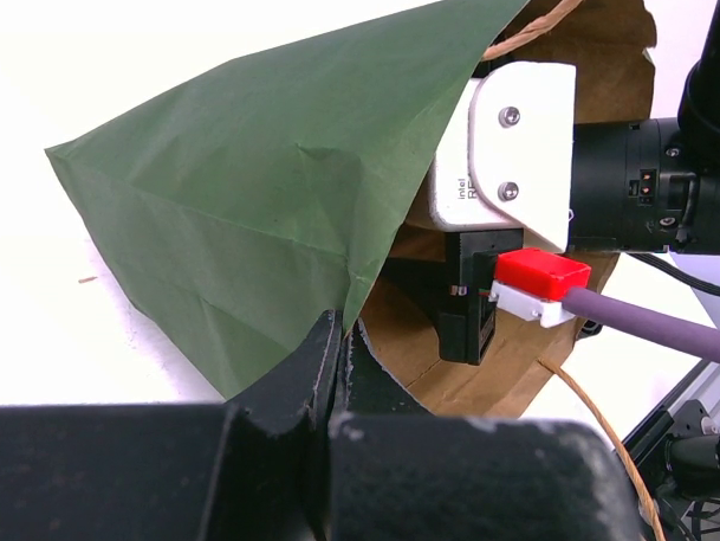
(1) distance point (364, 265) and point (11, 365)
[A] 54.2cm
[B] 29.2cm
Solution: [B] 29.2cm
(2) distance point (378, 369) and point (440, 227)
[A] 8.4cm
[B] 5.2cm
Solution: [B] 5.2cm
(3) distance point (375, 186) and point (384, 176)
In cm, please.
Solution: 0.3cm.
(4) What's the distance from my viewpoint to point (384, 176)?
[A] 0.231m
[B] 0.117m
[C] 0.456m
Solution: [B] 0.117m
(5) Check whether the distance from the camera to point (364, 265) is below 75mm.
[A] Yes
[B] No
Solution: [B] No
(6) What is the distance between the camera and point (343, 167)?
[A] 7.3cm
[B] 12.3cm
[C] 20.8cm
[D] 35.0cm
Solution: [B] 12.3cm
